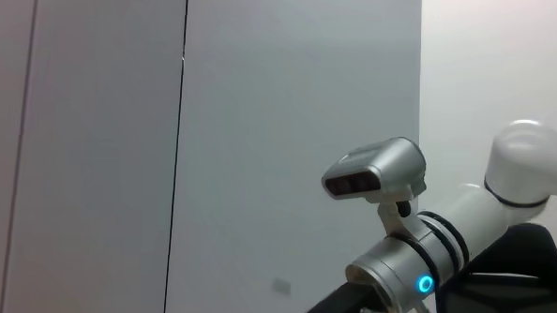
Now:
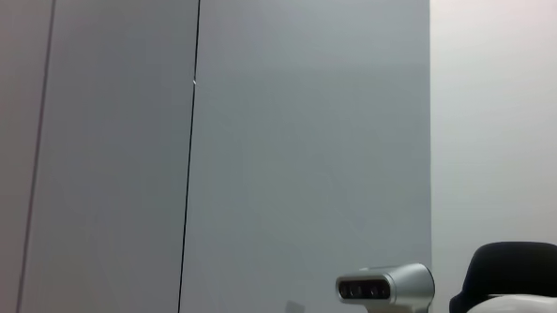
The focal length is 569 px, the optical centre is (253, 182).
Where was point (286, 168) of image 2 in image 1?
[274, 146]
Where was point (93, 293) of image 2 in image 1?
[78, 269]
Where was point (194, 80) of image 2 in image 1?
[182, 56]
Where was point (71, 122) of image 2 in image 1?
[56, 96]
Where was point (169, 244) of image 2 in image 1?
[155, 220]
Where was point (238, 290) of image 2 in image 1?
[224, 267]
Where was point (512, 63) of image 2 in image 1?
[502, 43]
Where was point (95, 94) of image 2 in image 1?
[80, 67]
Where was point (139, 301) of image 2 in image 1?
[125, 277]
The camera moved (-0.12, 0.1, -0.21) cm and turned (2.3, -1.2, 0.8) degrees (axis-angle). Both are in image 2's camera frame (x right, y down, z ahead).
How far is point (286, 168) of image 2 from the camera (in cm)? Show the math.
Same point in image 1: (274, 146)
Lens distortion: small
Corrected for the turn = (274, 146) rotated by (-2.3, 1.2, -0.8) degrees = (286, 168)
Shift in x = 286 - 286 = 0 px, too small to triangulate
Depth: about 92.7 cm
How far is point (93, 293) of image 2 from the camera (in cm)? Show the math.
Same point in image 1: (78, 269)
Lens distortion: small
Corrected for the turn = (78, 269) rotated by (-2.3, 1.2, -0.8) degrees = (91, 294)
Shift in x = 91 - 93 = -2 px, too small to triangulate
Depth: about 69.0 cm
